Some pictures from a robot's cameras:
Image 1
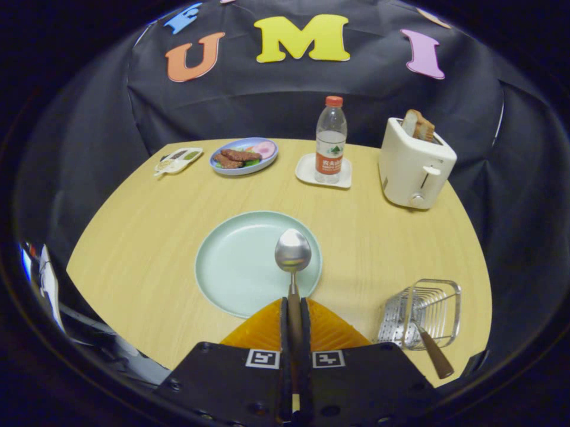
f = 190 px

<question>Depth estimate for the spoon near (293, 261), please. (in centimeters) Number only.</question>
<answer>18.7</answer>
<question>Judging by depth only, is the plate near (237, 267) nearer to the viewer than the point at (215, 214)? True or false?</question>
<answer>True.</answer>
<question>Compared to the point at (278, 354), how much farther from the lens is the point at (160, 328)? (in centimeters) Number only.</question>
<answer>14.7</answer>
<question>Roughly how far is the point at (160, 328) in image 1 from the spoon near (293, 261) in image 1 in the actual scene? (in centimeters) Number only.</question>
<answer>27.6</answer>
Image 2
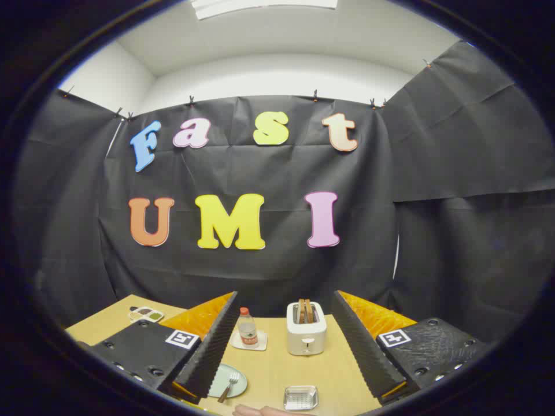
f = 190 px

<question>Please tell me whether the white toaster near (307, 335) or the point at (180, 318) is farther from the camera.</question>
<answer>white toaster near (307, 335)</answer>
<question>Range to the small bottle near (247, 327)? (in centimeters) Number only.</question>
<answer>46.4</answer>
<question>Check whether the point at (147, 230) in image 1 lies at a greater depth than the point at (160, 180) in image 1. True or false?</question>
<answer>False.</answer>
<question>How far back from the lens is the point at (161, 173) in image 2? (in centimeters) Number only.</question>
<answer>91.8</answer>
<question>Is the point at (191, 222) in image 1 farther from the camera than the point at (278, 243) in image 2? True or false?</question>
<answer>False.</answer>
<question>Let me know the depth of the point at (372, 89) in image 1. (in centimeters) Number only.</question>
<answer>49.5</answer>
